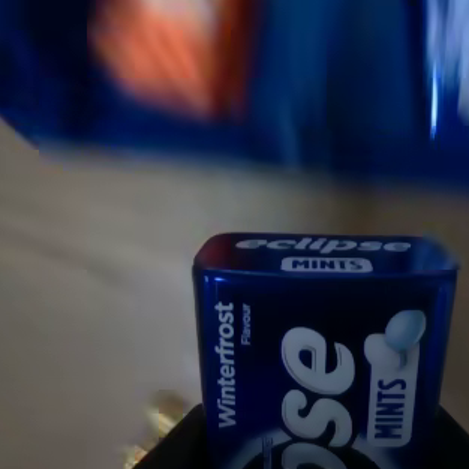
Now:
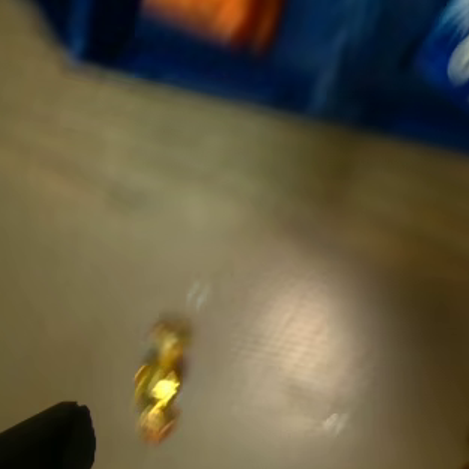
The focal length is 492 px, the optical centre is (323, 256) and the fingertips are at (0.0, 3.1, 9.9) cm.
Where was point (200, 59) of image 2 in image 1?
[170, 124]
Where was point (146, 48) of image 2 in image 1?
[113, 120]
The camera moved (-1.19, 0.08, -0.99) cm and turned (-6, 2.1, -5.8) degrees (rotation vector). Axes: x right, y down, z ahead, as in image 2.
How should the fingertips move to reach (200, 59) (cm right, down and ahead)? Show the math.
Match in image 1: (170, 124)
Lens distortion: small
With the camera's turn undone = (170, 124) rotated by (6, -2.1, 5.8) degrees = (162, 48)
Shift in x = 162 - 200 = -38 px
Pixels from centre = 162 - 323 = -161 px
Depth = (focal length * move right - pixels from centre * move ahead) / shift = (492 * (-1.19) - (-161) * (-0.99)) / (-38) = (-585.48 - 159.39) / (-38) = -744.87 / (-38) = 19.6 cm
Right of the camera = (x - centre x) * depth / focal length = (200 - 323) * 19.6 / 492 = -4.9 cm
Down from the camera = (y - centre y) * depth / focal length = (59 - 256) * 19.6 / 492 = -7.8 cm
Offset = (right, down, depth) - fingertips = (-4.9, -7.8, 19.6) - (0.0, 3.1, 9.9) = (-4.9, -10.9, 9.7) cm
Between the fingers? no
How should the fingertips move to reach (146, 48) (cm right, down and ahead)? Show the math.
Match in image 1: (113, 120)
Lens distortion: small
With the camera's turn undone = (113, 120) rotated by (6, -2.1, 5.8) degrees = (101, 37)
Shift in x = 101 - 146 = -45 px
Pixels from centre = 101 - 323 = -222 px
Depth = (focal length * move right - pixels from centre * move ahead) / shift = (492 * (-1.19) - (-222) * (-0.99)) / (-45) = (-585.48 - 219.78) / (-45) = -805.26 / (-45) = 17.9 cm
Right of the camera = (x - centre x) * depth / focal length = (146 - 323) * 17.9 / 492 = -6.4 cm
Down from the camera = (y - centre y) * depth / focal length = (48 - 256) * 17.9 / 492 = -7.6 cm
Offset = (right, down, depth) - fingertips = (-6.4, -7.6, 17.9) - (0.0, 3.1, 9.9) = (-6.4, -10.7, 8.0) cm
Between the fingers? no
